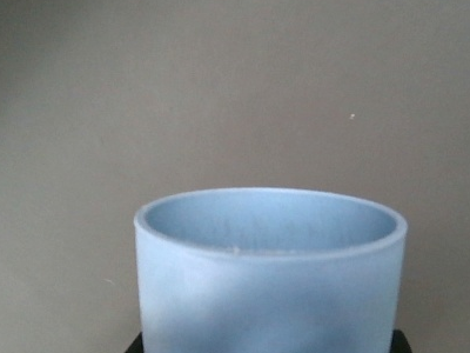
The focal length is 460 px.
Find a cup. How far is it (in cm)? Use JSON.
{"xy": [269, 285], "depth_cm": 9.4}
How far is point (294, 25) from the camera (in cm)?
48.9
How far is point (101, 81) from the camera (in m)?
0.561
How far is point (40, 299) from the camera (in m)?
0.710
